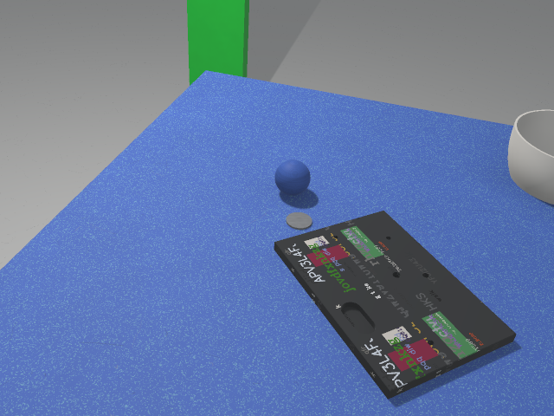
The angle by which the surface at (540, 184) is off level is 76°.
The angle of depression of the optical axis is 36°.
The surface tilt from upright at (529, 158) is 3°.
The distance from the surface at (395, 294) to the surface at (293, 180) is 16 centimetres.
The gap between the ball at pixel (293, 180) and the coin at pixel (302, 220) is 2 centimetres.
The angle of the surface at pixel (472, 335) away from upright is 90°.
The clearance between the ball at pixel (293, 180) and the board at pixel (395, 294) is 6 centimetres.
